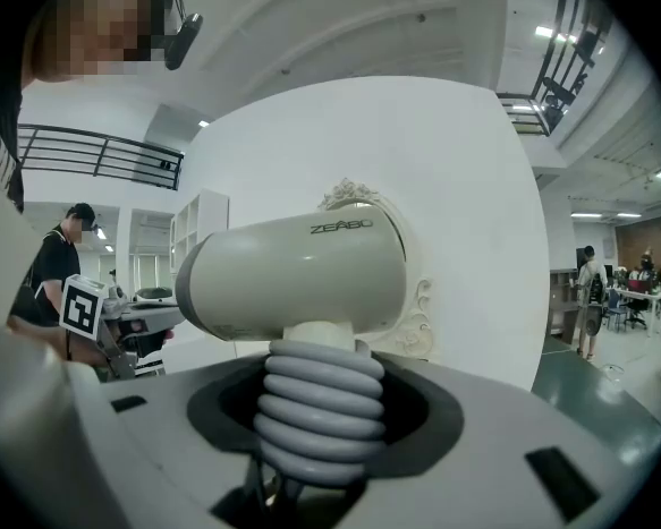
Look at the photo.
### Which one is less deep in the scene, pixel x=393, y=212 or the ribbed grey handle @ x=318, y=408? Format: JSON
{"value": "ribbed grey handle @ x=318, y=408"}

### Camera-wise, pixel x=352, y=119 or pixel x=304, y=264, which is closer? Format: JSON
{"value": "pixel x=304, y=264"}

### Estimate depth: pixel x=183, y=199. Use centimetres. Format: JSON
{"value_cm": 201.4}

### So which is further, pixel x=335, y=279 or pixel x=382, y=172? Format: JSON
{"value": "pixel x=382, y=172"}

